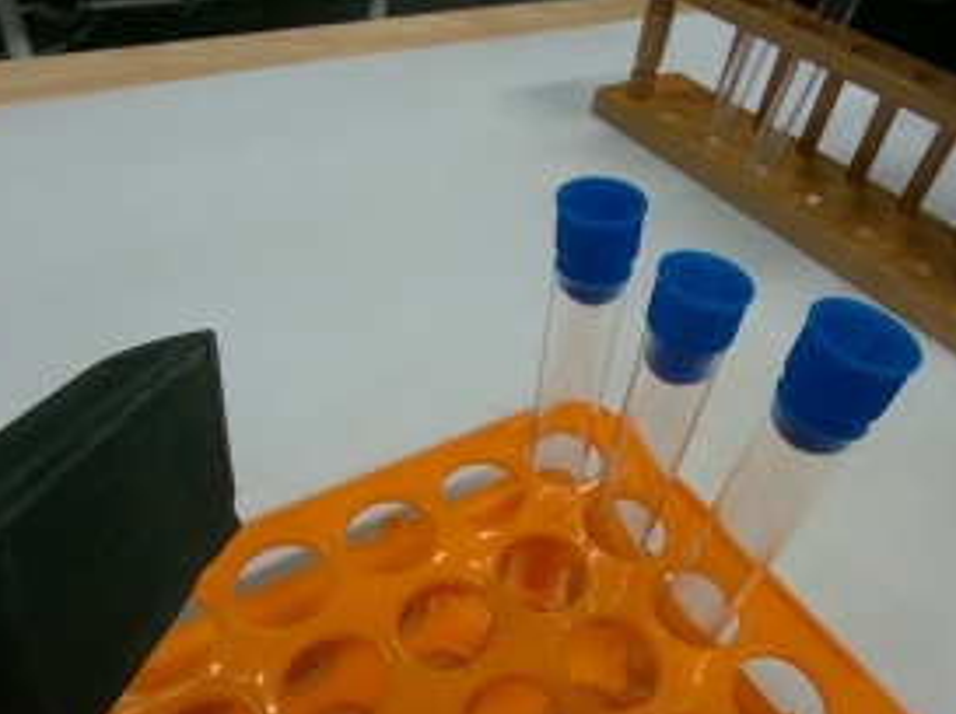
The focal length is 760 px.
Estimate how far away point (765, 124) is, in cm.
38.5
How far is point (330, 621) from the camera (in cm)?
14.0
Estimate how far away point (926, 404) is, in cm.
28.3
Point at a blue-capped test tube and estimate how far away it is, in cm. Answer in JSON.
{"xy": [702, 288], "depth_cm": 12.4}
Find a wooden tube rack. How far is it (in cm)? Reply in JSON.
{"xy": [954, 285], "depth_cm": 32.1}
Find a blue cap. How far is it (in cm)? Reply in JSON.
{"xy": [856, 355], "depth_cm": 10.5}
